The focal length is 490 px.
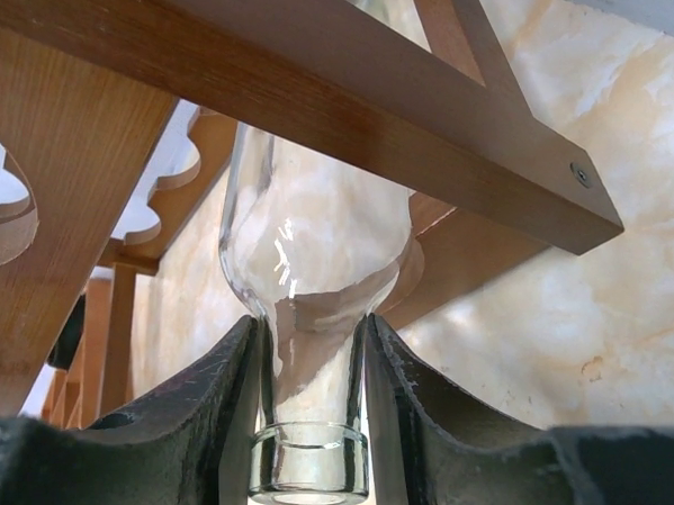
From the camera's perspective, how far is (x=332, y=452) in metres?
0.120

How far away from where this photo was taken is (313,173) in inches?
5.33

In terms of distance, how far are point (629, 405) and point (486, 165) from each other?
0.241 ft

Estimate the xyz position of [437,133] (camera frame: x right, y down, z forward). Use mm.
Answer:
(19, -22, 92)

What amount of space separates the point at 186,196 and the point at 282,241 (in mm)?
321

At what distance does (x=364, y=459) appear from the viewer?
0.405 ft

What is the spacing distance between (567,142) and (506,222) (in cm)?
3.8

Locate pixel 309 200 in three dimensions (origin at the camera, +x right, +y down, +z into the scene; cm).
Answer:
(-0.8, -1.4, 13.4)

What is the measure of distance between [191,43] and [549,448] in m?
0.066

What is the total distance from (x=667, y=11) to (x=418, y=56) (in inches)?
3.47

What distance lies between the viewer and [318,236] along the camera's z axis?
5.20 inches

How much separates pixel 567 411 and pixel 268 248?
94mm

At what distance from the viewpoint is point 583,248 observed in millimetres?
137

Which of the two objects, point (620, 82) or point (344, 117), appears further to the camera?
point (620, 82)

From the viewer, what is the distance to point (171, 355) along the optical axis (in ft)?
1.376

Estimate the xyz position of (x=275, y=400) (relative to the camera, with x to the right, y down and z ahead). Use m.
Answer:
(-0.016, 0.039, 0.126)

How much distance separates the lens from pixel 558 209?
0.392ft

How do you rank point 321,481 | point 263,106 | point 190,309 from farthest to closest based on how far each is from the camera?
point 190,309
point 321,481
point 263,106

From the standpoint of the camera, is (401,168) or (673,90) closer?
(401,168)

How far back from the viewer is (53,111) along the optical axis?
3.25 inches

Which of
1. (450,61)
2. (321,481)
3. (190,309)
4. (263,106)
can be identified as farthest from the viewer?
(190,309)

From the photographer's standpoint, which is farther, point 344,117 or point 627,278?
point 627,278

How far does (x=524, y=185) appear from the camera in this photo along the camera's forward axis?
0.109 metres
